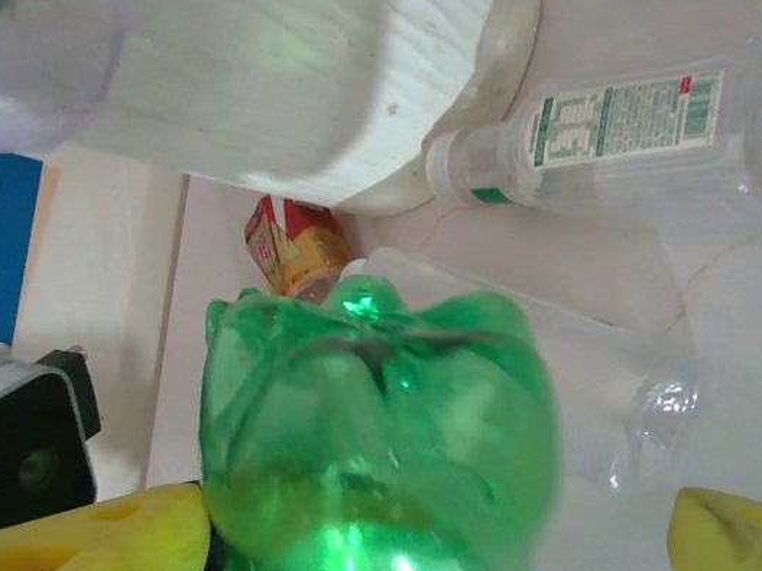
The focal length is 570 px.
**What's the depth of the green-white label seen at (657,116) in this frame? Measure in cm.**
20.0

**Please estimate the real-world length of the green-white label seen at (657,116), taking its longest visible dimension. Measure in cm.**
7.3

